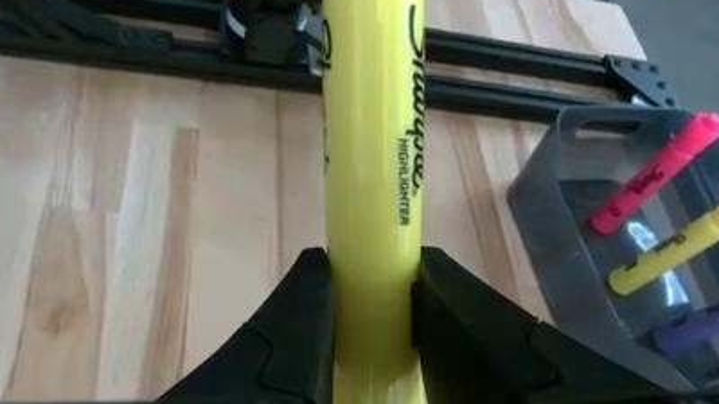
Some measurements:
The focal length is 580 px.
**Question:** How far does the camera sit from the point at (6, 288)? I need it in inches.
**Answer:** ~11.9in

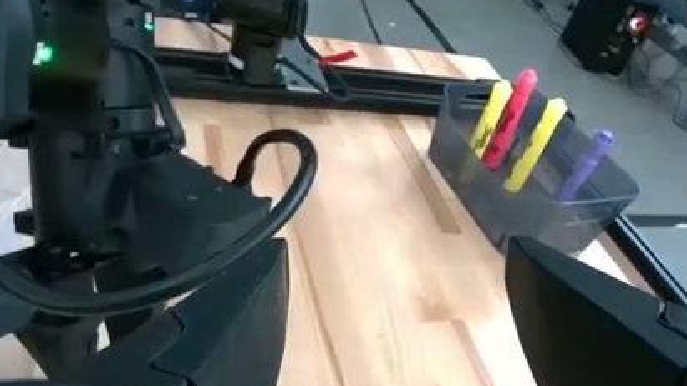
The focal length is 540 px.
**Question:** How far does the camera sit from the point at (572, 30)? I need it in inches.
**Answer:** ~137.6in

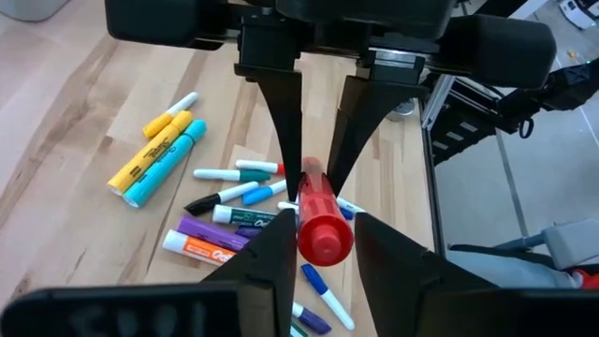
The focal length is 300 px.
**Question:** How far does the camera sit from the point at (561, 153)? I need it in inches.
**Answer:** ~107.3in

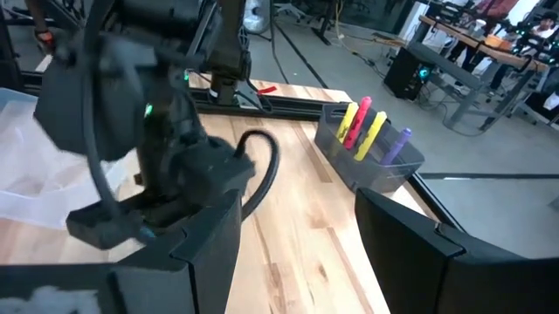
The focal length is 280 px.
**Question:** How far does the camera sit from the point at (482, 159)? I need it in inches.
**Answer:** ~108.0in

